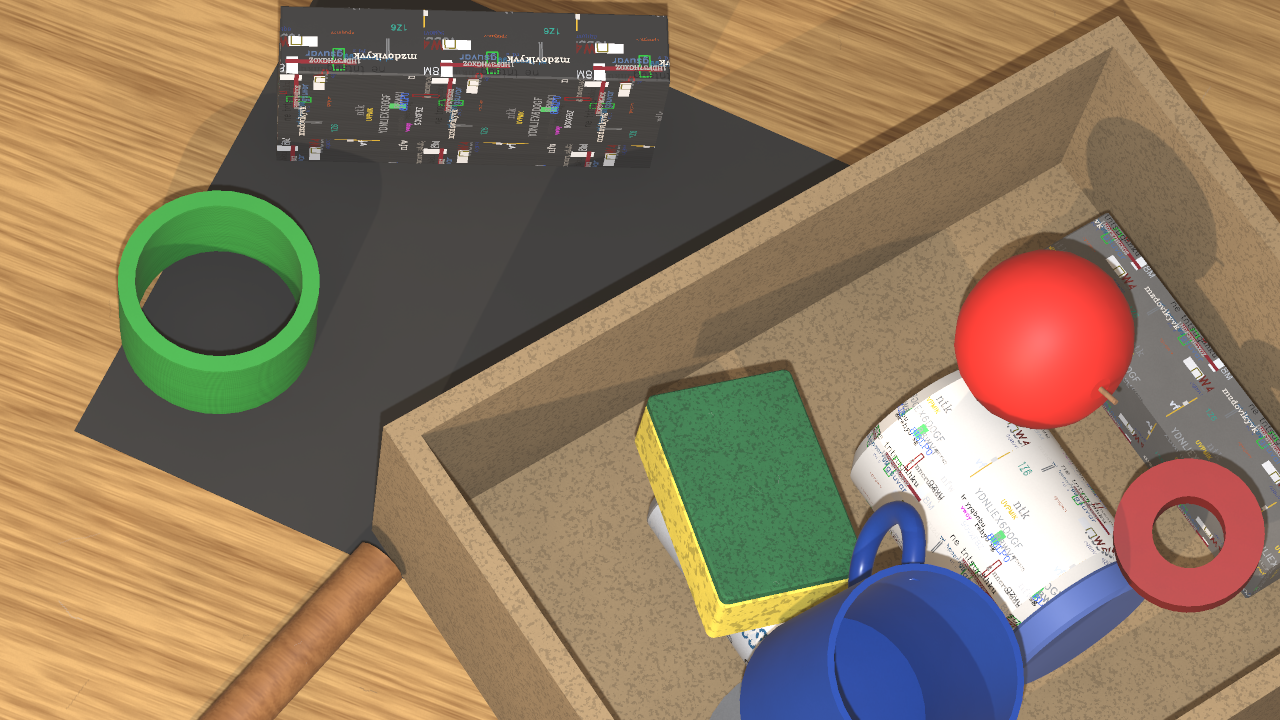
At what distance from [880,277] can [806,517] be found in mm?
199

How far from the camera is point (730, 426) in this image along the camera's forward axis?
5.499ft

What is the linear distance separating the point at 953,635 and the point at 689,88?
361 millimetres

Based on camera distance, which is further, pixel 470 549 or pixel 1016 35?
pixel 1016 35

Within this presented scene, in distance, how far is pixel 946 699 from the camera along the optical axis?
1.638 meters

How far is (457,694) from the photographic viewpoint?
1.714m

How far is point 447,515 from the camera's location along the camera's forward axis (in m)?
1.620

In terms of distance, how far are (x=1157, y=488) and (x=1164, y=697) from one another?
12.5 cm

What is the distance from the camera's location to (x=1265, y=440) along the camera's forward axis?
176.3 cm

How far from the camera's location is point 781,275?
1.744 meters

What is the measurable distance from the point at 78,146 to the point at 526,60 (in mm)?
225

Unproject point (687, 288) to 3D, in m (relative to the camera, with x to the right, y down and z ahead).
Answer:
(0.021, -0.032, 1.680)

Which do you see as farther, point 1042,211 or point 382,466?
point 1042,211

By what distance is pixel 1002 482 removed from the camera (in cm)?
168.8

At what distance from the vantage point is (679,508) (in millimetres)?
1662

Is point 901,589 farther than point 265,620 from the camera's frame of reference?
No

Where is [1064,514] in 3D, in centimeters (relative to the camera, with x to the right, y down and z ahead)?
(18.8, 6.8, 168.6)
